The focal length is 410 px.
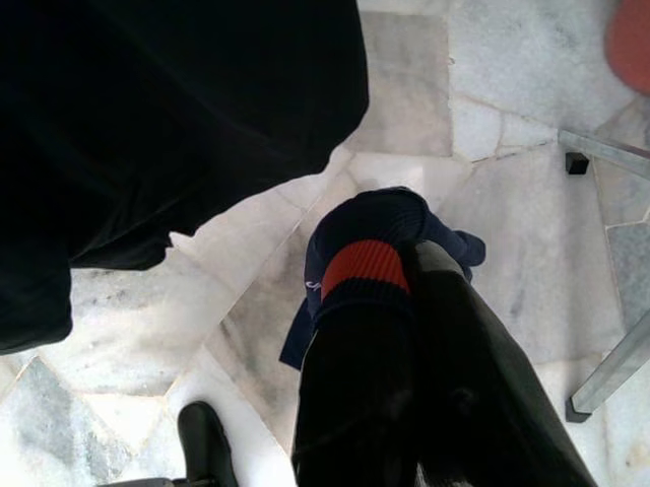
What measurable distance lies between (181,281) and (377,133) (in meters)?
0.41

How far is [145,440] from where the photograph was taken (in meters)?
0.68

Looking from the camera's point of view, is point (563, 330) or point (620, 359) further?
point (563, 330)

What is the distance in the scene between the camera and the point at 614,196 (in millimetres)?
601

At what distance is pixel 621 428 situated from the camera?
56.9 cm

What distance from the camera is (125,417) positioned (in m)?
0.69

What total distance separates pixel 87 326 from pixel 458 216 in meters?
0.65

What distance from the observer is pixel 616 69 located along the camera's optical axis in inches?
24.33

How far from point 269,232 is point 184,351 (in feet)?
0.80

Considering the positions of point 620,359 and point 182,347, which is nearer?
point 620,359

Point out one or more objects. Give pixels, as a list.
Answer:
- red band (368, 262)

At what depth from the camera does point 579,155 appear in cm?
60.6

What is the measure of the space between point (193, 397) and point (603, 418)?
61.2 cm

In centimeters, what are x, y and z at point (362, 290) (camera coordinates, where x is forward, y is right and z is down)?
(6.7, 0.6, 0.8)

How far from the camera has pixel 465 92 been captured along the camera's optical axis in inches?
25.74

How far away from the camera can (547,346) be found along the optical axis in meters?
0.59

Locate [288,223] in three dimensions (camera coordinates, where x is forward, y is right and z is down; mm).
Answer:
(675, -61, -25)

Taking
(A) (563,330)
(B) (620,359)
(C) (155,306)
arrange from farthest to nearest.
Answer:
(C) (155,306)
(A) (563,330)
(B) (620,359)
